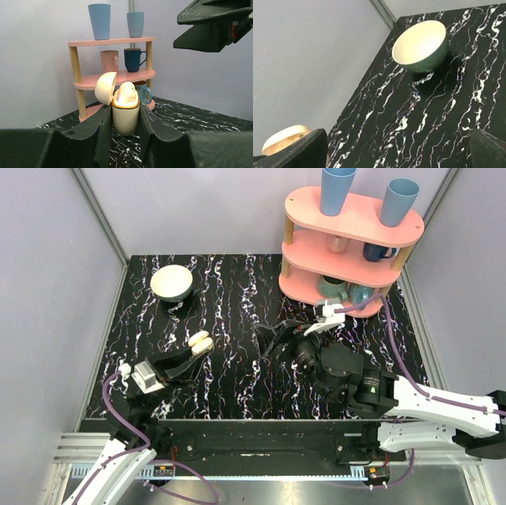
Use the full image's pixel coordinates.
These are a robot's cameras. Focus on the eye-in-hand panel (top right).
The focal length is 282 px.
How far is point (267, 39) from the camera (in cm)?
69.7
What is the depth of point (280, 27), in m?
0.72
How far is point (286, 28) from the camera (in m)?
0.73
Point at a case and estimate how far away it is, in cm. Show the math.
Pixel: (286, 138)
Endpoints: (261, 151), (305, 126)
Size in the image = sqrt((305 - 261)^2 + (151 - 126)^2) = 51 px
Physical size: about 4.7 cm
Depth = focal length * physical size / size in the image = 282 * 4.7 / 51 = 26.0 cm
